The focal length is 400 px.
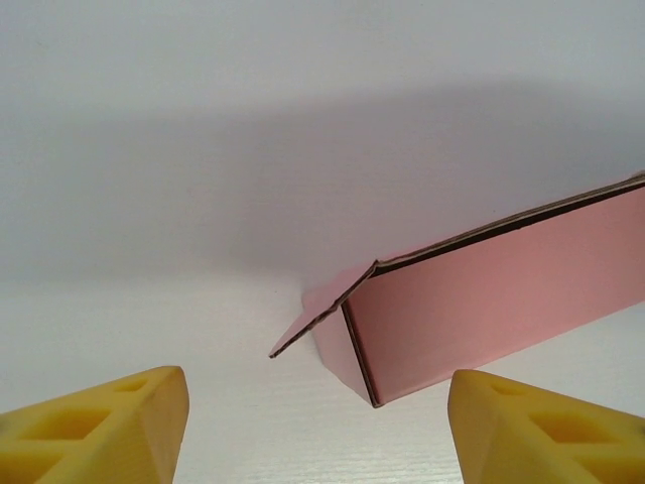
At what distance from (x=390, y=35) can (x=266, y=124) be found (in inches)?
4.24

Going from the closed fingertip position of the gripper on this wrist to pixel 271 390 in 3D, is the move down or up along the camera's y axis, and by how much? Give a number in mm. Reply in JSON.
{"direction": "down", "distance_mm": 45}

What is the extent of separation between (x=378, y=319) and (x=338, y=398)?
4.41 inches

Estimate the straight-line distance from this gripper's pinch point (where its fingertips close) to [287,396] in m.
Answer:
0.130

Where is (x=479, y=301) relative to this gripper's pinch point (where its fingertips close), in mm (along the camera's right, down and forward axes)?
(51, -15, 36)

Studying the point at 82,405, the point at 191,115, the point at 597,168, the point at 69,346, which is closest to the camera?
the point at 82,405

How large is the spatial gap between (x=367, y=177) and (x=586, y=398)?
0.191 metres

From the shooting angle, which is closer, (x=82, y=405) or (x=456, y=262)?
(x=82, y=405)

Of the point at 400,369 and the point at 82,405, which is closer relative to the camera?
the point at 82,405

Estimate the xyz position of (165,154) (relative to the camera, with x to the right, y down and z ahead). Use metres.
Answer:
(-0.087, -0.050, 0.224)

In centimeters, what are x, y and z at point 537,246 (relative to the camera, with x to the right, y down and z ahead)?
(7.5, 0.2, 13.5)

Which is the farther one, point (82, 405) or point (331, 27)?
point (331, 27)

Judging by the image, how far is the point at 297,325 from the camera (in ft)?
0.709

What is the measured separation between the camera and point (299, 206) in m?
0.232

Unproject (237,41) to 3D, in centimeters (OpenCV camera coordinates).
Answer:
(-5.1, -12.4, 24.4)

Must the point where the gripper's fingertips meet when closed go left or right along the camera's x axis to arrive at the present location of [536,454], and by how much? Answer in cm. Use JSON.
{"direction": "right", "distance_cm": 3.1}

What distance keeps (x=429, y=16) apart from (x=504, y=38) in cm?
5.7

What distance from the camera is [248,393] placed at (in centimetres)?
20.9

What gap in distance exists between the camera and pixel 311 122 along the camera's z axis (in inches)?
9.55

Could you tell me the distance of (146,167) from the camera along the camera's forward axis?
0.221 metres

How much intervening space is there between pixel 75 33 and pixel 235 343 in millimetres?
201

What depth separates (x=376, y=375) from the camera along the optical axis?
12.2 cm

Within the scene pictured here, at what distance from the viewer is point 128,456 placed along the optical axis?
66 mm

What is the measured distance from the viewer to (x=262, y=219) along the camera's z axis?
22.7 centimetres

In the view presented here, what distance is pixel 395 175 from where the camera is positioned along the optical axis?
246 mm

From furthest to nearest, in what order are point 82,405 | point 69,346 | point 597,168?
point 597,168 → point 69,346 → point 82,405

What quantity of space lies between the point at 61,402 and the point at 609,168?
1.092 ft
